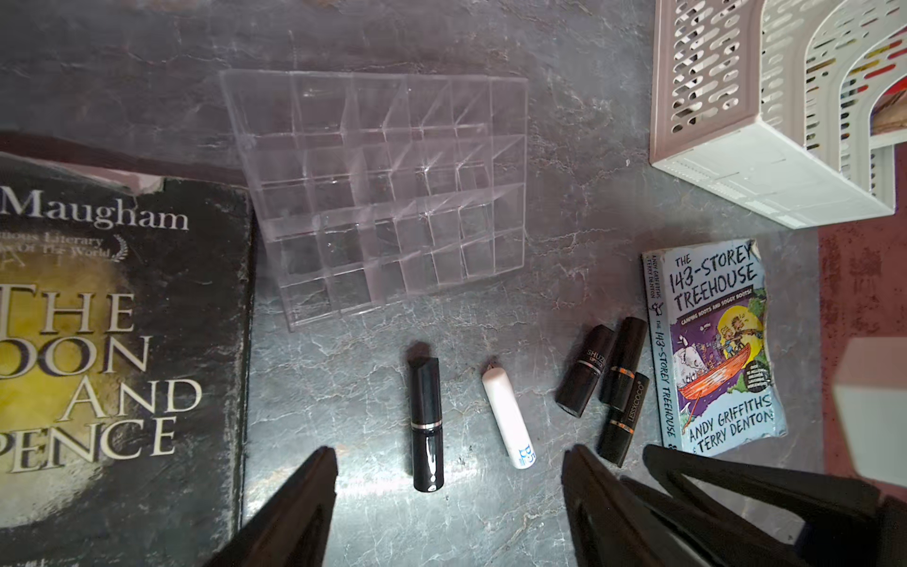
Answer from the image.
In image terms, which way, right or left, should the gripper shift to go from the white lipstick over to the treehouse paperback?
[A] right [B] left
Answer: [A]
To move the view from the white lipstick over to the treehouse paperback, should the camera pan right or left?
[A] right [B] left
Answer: [A]
